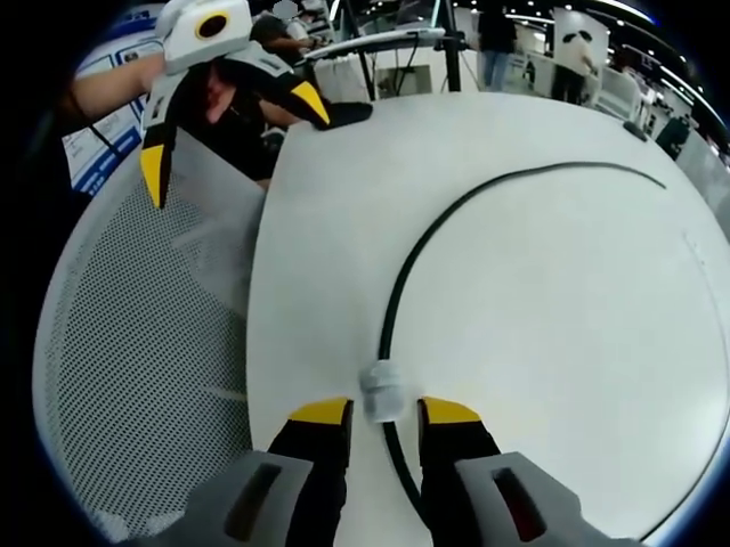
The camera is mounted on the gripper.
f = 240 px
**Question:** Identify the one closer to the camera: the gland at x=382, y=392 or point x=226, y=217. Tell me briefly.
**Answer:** the gland at x=382, y=392

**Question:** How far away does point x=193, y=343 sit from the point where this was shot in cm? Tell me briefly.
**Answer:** Somewhere near 15.1 centimetres.

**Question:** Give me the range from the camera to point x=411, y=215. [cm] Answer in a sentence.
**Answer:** The camera is 19.4 centimetres from point x=411, y=215.

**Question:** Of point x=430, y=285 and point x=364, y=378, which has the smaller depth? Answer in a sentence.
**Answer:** Point x=364, y=378 is nearer the lens.

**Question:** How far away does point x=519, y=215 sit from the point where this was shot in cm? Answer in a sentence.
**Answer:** I'd estimate 17.6 centimetres.

